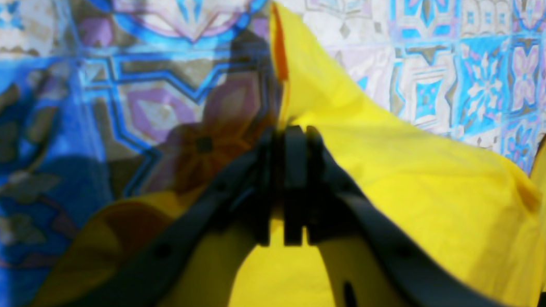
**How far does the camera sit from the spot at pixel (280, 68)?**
15.0 centimeters

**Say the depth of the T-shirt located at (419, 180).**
21.7 centimeters

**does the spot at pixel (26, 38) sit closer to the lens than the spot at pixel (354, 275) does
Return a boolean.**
False

